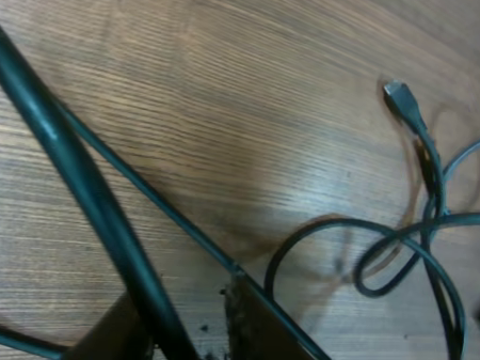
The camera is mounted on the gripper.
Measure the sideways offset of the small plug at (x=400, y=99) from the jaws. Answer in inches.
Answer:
Right: 5.9 inches.
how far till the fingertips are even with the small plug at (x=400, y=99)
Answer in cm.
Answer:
17.6 centimetres.
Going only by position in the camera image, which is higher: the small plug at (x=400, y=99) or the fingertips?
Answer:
The small plug at (x=400, y=99).
